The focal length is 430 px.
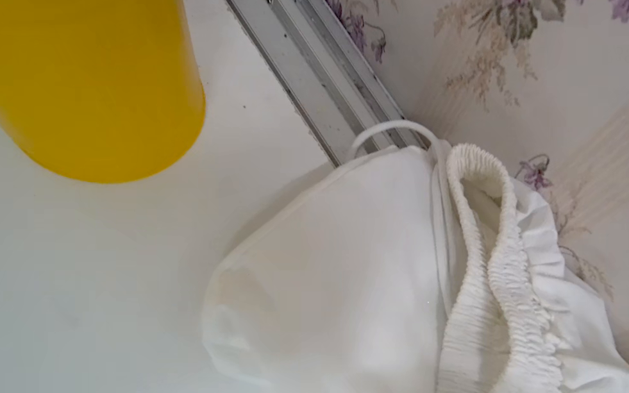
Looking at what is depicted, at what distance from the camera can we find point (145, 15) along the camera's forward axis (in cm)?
20.7

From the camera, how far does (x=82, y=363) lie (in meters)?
0.214

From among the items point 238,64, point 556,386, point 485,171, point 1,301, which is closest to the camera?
point 556,386

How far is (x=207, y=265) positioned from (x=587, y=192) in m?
0.218

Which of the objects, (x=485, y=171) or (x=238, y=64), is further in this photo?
(x=238, y=64)

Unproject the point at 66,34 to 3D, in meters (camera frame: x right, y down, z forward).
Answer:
(-0.088, -0.053, 0.193)

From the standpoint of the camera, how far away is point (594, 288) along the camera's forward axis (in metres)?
0.243

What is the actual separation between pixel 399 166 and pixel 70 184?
0.574 ft

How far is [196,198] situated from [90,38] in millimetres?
85

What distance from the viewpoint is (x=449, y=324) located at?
0.218 meters

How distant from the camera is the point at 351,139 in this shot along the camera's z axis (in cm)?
30.3

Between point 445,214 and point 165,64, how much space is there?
16.3cm

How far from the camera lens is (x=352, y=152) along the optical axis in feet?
0.965

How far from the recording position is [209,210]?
0.255m

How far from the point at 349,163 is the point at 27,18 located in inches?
5.97

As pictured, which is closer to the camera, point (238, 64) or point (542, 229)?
point (542, 229)

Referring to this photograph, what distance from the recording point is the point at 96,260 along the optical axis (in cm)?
23.6

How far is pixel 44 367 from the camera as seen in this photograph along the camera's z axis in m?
0.213

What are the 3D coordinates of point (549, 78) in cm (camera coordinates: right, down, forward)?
(13.3, -6.2, 23.3)

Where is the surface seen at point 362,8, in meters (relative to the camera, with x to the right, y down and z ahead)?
(0.041, -0.132, 0.353)

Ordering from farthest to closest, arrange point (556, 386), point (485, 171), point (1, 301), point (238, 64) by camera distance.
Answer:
1. point (238, 64)
2. point (485, 171)
3. point (1, 301)
4. point (556, 386)

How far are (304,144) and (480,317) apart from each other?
0.477 ft
